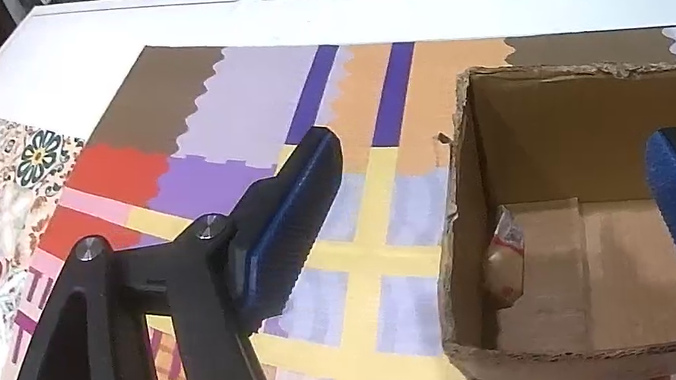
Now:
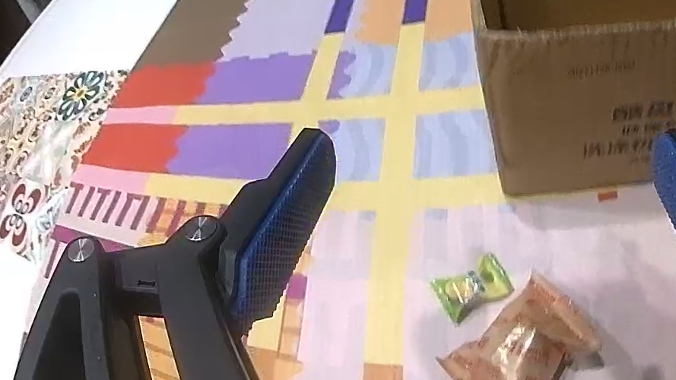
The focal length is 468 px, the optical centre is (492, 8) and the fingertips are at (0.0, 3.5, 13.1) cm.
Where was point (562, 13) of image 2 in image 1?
[555, 179]
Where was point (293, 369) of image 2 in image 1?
out of view
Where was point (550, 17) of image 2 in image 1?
[541, 183]
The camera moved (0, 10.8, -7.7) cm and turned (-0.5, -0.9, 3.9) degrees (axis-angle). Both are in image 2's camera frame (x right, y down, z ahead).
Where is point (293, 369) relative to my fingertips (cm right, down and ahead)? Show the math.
Same point in image 1: out of view, so can't triangulate
Depth by eye ≈ 21.0 cm
Right of the camera ≈ -12.6 cm
Down from the camera ≈ 22.9 cm
From the fingertips = (right, down, depth) - fingertips = (-12.6, 22.9, 21.0) - (0.0, 3.5, 13.1) = (-12.6, 19.4, 7.9) cm
If I closed now, would that point be between the fingertips? no
